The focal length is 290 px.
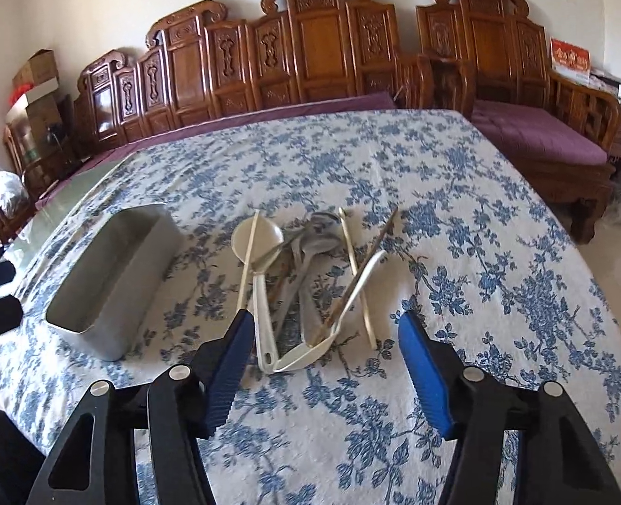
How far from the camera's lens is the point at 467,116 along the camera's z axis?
0.684m

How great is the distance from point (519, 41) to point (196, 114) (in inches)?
66.69

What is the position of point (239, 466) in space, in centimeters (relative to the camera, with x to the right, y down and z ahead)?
(-5.4, 15.4, 16.2)

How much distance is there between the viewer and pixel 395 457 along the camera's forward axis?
15.3cm

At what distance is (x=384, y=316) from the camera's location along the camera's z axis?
0.240m

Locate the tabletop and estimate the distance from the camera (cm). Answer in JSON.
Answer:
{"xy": [423, 172], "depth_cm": 40.3}

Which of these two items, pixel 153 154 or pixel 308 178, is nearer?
pixel 308 178

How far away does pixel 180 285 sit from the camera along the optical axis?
308mm

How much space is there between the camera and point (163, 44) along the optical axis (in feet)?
3.665

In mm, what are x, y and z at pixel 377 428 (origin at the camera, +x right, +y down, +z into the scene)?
(45, 124, 172)

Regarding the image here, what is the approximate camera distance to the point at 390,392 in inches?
7.48

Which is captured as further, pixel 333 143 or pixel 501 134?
pixel 501 134

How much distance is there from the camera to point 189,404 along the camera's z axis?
0.223ft

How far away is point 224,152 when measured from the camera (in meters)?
0.581

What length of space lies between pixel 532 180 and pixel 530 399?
3.064ft

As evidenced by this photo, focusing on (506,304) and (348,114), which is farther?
(348,114)

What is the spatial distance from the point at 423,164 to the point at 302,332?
33.3 cm

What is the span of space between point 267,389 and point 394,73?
1.322 metres
